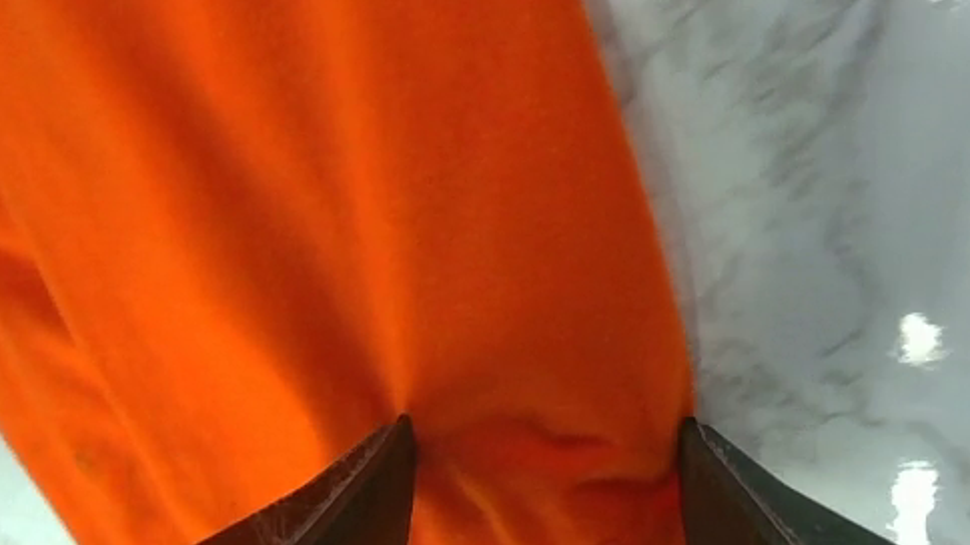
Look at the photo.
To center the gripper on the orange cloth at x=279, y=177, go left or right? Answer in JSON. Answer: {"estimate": "left"}
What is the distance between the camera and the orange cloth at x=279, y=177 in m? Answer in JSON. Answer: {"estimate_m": 0.145}
